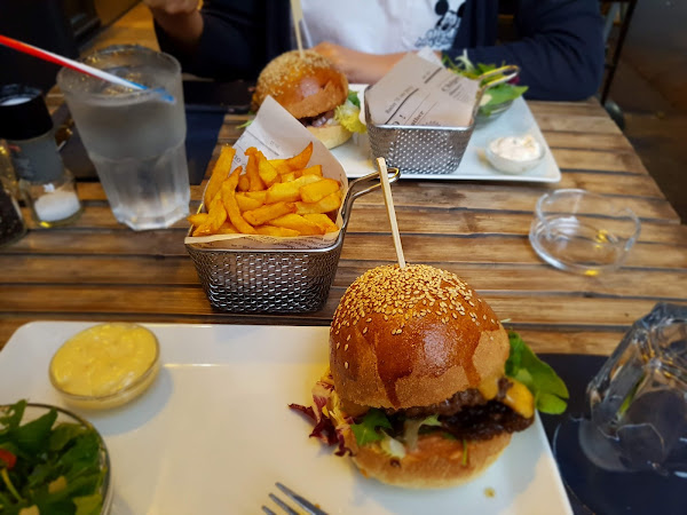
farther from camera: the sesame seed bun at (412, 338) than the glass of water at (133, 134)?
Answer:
No
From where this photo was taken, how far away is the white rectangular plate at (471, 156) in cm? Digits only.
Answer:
67.6
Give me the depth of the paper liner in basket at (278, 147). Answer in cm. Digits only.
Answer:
56.2
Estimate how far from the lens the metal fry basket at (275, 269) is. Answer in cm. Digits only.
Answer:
48.9
